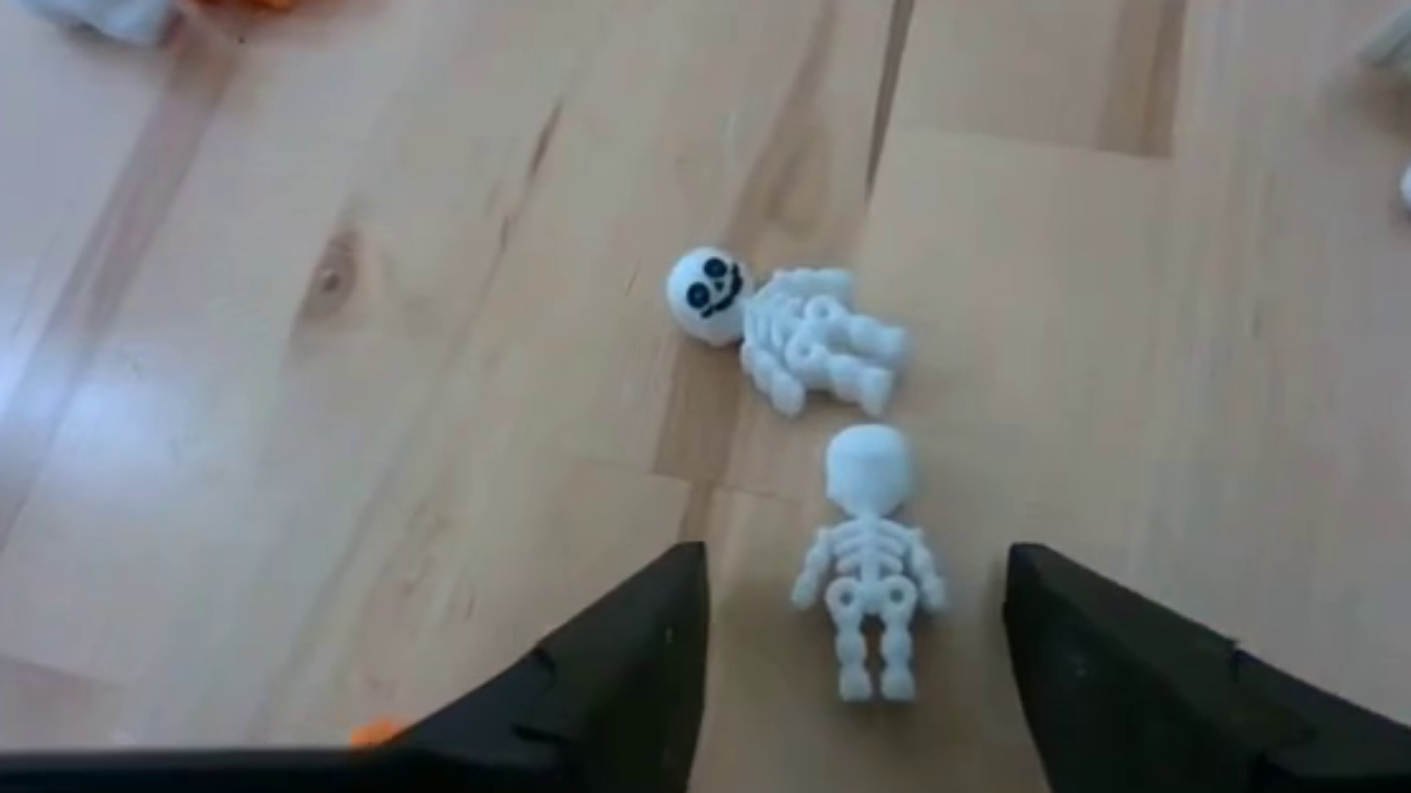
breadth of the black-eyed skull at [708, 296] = 0.4 inches
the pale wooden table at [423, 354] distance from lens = 5.1 inches
